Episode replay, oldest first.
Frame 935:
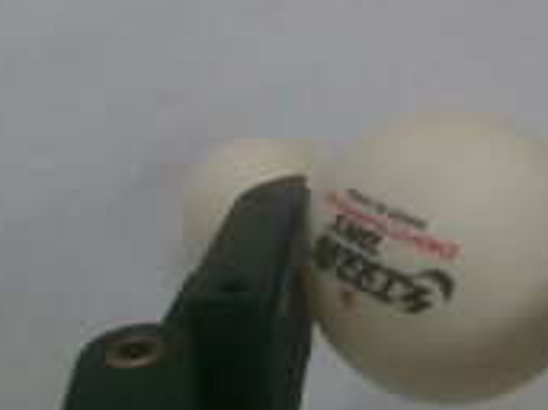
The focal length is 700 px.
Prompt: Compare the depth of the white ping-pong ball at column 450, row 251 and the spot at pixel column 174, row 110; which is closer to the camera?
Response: the white ping-pong ball at column 450, row 251

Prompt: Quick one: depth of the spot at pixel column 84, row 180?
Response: 206 millimeters

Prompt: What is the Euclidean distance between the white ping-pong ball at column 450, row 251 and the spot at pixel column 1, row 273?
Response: 151 millimeters

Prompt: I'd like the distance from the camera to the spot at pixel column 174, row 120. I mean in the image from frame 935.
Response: 220 millimeters

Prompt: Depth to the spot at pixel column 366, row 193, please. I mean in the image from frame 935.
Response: 72 millimeters

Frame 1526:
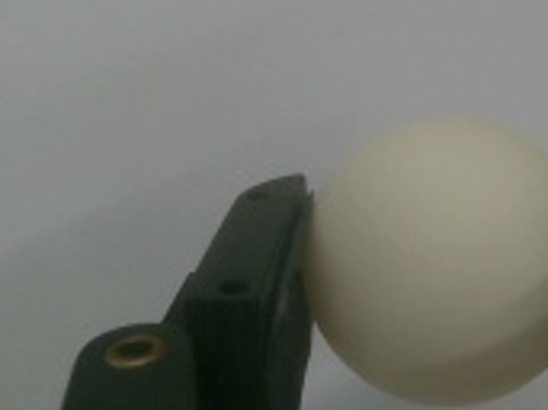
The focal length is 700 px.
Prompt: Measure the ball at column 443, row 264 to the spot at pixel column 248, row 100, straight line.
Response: 135 millimeters

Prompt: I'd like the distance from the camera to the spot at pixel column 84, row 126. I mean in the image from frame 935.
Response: 214 millimeters

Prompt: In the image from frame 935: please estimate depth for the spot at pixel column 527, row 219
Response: 67 millimeters

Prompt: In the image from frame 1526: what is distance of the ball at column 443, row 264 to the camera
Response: 69 millimeters

